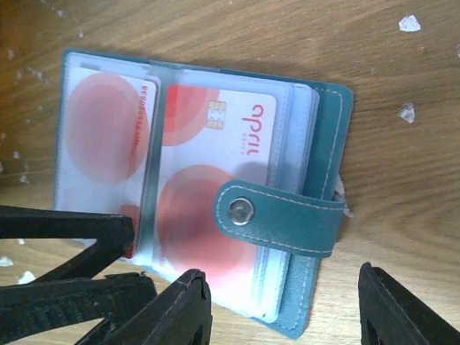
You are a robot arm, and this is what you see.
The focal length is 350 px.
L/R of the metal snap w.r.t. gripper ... left
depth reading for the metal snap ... 5 in
